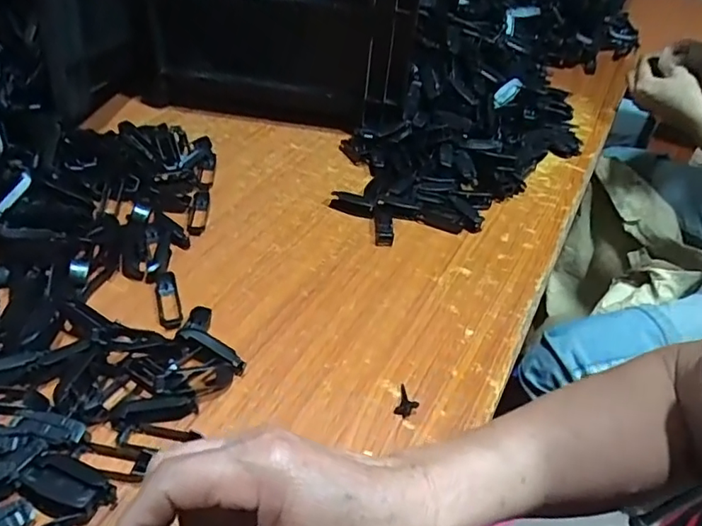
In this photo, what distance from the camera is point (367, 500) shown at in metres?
0.237

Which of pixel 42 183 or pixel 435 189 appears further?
pixel 435 189

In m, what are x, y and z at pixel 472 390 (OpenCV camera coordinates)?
(0.093, 0.098, 0.424)

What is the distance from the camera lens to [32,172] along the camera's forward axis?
51.5cm

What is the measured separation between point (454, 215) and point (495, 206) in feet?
0.200

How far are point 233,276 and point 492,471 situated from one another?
0.975ft

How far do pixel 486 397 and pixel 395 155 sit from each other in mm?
298

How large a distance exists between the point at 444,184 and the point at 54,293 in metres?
0.383

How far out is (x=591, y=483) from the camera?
0.997 ft

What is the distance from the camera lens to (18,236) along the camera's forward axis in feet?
1.496

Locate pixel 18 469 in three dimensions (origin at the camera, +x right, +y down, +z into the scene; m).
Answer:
(-0.197, 0.123, 0.328)

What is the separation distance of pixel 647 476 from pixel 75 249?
45.2cm

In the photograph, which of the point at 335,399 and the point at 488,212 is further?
the point at 488,212

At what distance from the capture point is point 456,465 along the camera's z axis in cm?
27.1

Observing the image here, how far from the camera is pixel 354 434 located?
390 mm

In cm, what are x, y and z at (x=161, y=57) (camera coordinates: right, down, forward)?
(-22.4, -24.3, 65.5)

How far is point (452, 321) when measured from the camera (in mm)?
471

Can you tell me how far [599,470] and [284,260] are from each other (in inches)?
12.21

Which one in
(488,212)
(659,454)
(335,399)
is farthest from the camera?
(488,212)

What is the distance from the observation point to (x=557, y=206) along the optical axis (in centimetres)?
60.6

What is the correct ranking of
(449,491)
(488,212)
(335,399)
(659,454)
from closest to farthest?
(449,491)
(659,454)
(335,399)
(488,212)

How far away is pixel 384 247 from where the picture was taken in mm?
539

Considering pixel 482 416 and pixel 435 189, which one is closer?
pixel 482 416
